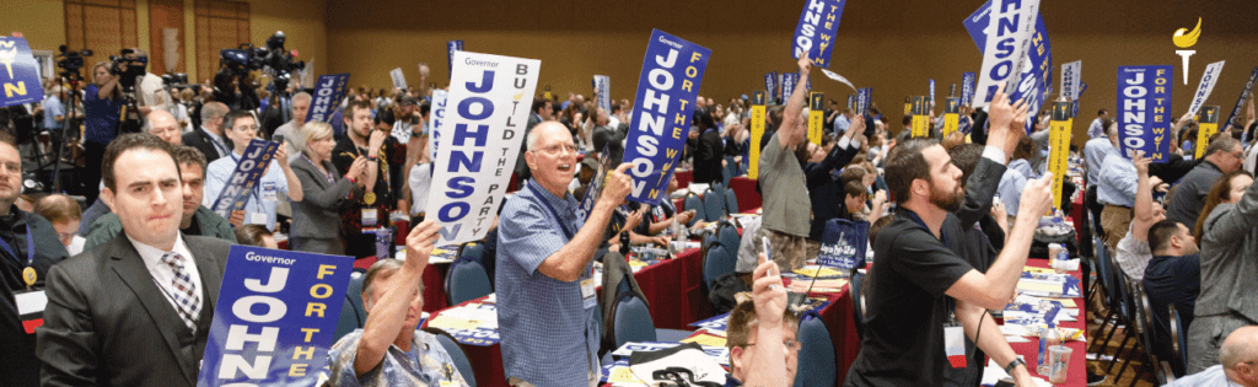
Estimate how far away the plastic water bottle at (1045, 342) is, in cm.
349.6
